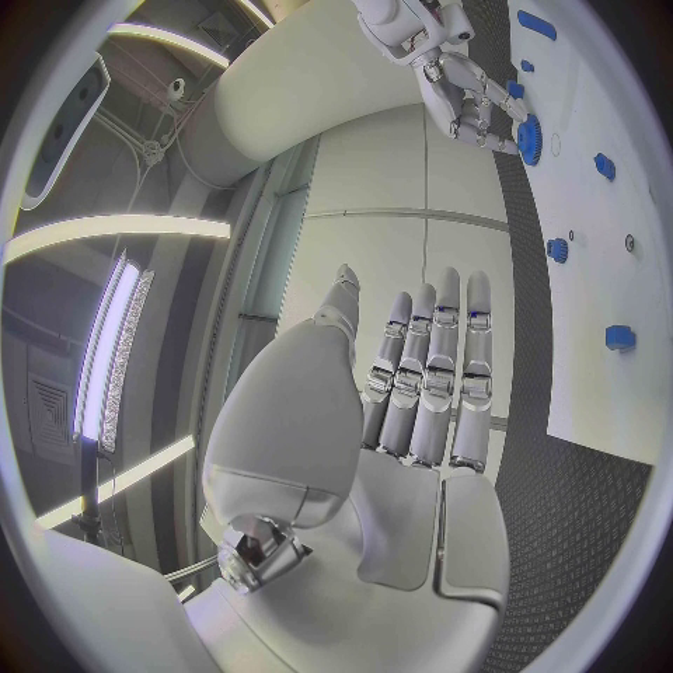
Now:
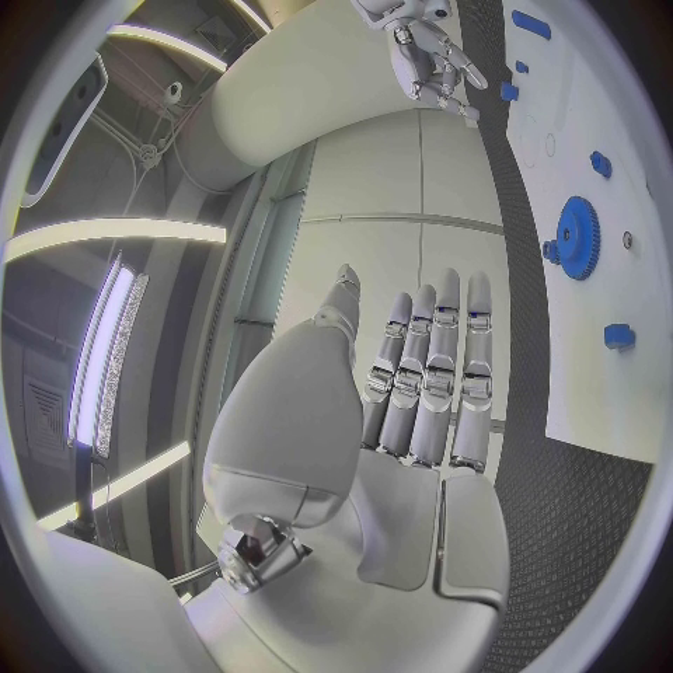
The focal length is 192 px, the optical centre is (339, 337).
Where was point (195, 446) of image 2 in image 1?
[199, 440]
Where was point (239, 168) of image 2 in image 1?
[242, 164]
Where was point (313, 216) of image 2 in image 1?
[317, 211]
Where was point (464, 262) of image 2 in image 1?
[468, 259]
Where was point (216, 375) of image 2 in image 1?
[220, 369]
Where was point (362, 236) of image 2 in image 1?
[366, 231]
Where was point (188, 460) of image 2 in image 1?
[192, 454]
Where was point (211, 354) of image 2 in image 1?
[215, 348]
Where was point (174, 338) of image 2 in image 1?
[179, 333]
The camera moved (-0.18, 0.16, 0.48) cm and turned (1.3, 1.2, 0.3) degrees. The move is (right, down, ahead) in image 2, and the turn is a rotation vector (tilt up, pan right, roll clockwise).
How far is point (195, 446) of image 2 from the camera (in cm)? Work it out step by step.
Same point in image 1: (199, 440)
Lens distortion: too large to triangulate
Depth by eye ≈ 117.0 cm
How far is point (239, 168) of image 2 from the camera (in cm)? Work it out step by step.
Same point in image 1: (242, 164)
Lens distortion: too large to triangulate
Depth by eye ≈ 122.9 cm
